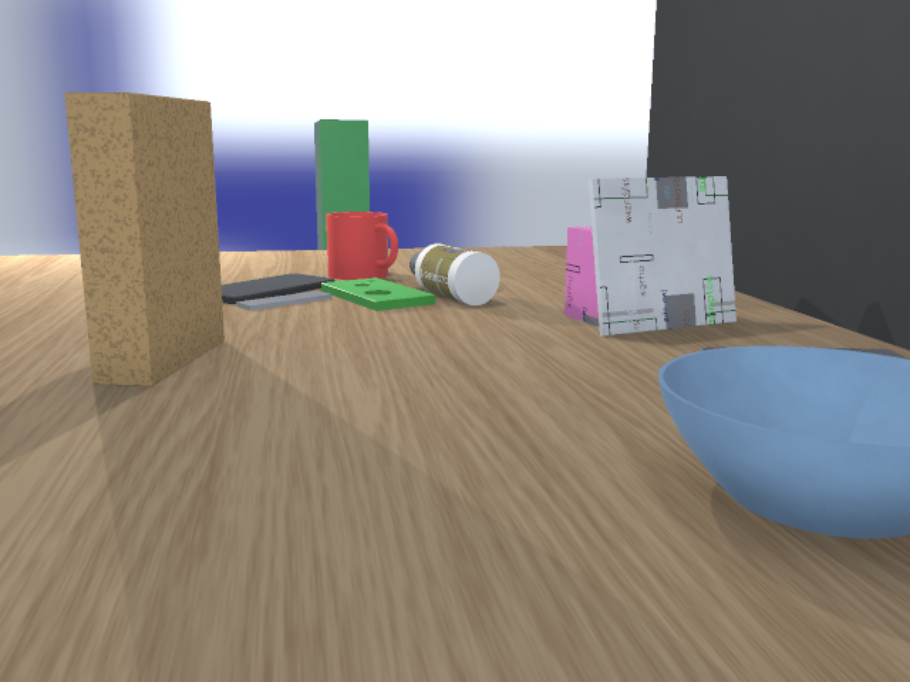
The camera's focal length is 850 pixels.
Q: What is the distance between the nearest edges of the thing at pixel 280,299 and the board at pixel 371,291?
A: 0.008 m
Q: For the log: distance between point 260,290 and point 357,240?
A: 0.163 m
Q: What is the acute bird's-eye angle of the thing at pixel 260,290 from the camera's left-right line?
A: 54°
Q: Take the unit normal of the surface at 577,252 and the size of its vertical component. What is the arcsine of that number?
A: 0°
